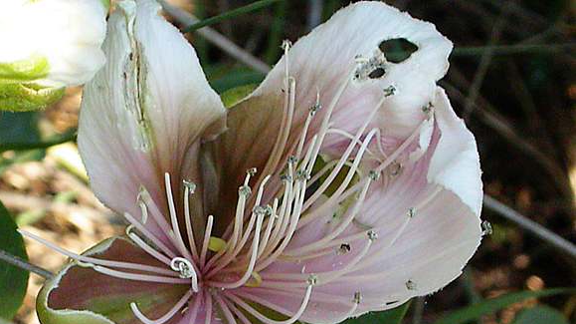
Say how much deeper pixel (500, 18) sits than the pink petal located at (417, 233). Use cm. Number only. 11.4
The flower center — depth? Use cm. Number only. 20.4
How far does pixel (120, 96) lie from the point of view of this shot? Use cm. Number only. 19.1
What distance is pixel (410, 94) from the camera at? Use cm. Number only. 19.9
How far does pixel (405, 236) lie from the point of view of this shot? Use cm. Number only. 20.2
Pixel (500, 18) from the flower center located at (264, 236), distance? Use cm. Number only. 13.6
